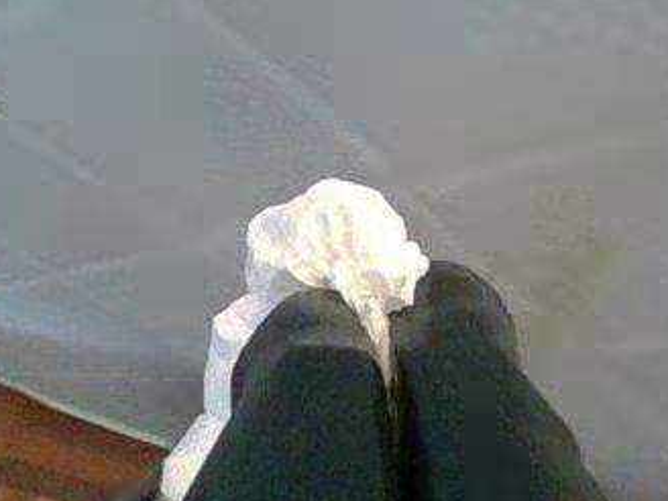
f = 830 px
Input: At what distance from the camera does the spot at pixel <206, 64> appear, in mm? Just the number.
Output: 195
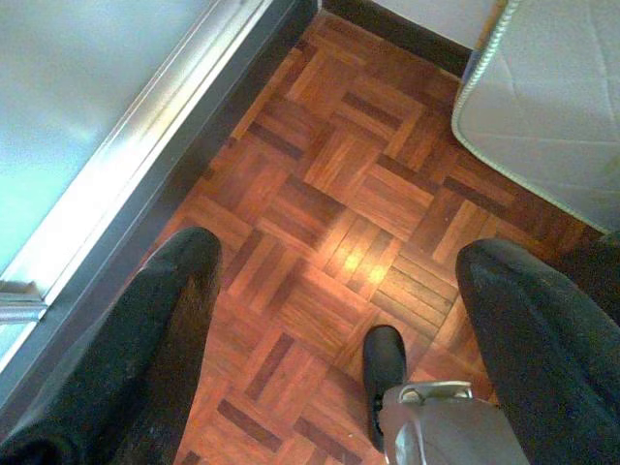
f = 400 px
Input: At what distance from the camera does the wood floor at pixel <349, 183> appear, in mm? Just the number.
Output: 707
